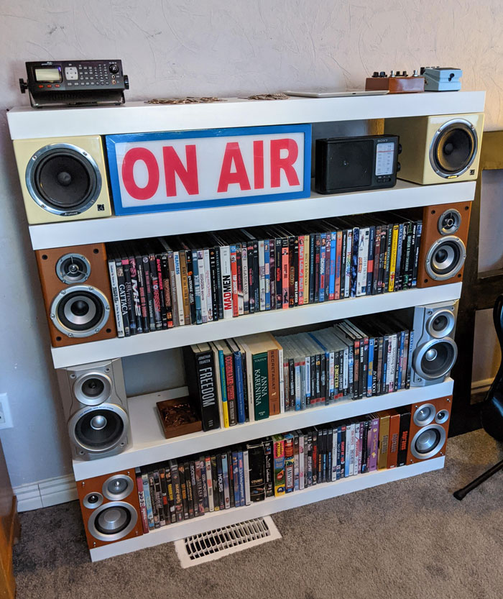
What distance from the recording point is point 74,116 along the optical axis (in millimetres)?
1291

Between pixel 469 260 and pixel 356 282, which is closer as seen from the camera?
pixel 356 282

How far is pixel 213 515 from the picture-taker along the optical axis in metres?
1.80

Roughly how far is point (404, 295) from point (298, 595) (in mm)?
966

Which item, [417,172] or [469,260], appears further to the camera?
[469,260]

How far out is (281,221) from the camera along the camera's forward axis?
157 cm

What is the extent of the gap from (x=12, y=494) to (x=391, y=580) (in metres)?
1.28

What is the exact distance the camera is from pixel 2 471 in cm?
177

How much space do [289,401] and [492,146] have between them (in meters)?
1.21

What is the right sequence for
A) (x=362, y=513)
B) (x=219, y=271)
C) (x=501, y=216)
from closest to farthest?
(x=219, y=271) → (x=362, y=513) → (x=501, y=216)

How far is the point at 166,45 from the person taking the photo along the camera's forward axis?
1.61 meters

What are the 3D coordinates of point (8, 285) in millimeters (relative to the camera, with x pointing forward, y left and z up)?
(1673, 746, 44)

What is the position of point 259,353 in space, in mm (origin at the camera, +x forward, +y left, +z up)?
(1689, -26, -167)

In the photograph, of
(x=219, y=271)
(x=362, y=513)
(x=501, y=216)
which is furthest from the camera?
(x=501, y=216)

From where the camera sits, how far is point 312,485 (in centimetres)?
192

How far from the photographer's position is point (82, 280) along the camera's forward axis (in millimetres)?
1427

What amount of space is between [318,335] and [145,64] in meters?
1.04

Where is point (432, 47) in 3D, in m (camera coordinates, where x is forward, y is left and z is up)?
(1.88, -0.63, 0.87)

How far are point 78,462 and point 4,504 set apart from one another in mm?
337

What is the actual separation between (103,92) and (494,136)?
1.43 m

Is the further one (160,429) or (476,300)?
(476,300)

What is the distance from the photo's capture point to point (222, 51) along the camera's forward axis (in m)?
1.66

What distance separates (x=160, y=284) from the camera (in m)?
1.52
